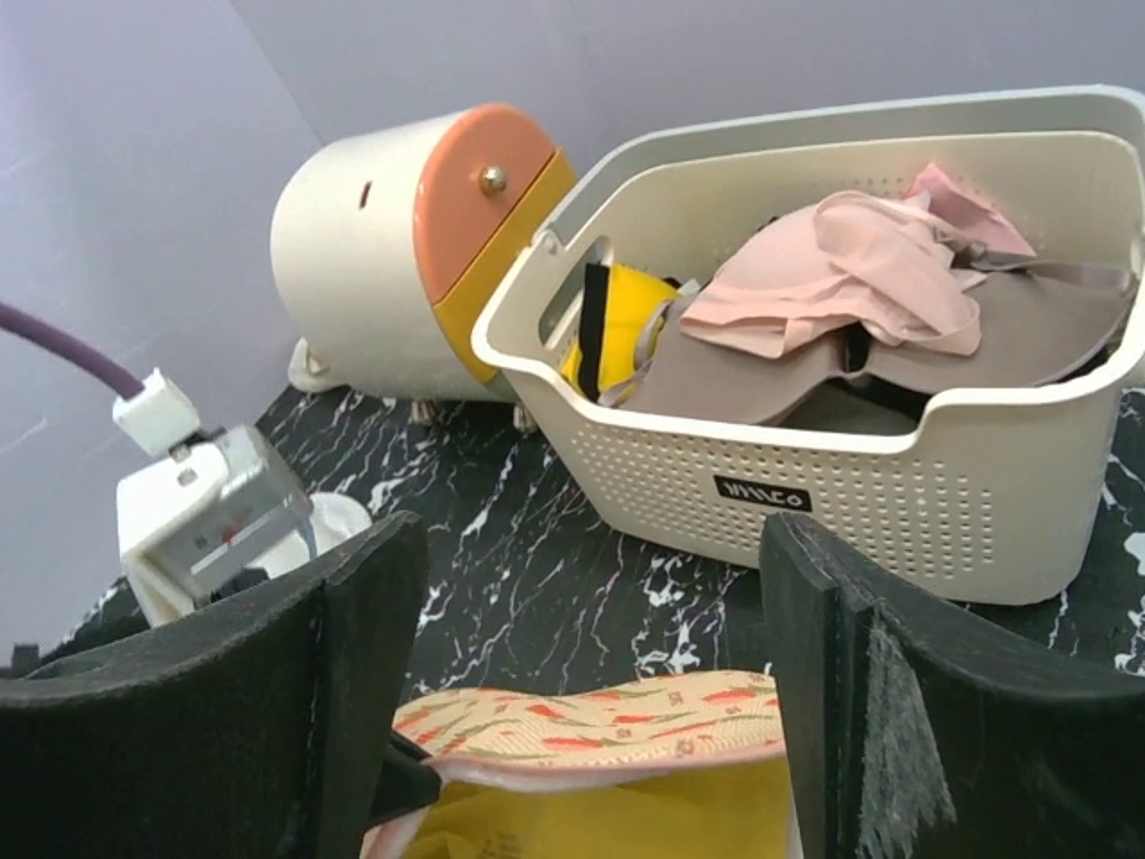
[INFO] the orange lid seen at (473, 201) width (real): 7 cm
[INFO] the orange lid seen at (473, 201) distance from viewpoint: 59 cm
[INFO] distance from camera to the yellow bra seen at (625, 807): 42 cm
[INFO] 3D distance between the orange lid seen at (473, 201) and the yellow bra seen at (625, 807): 43 cm
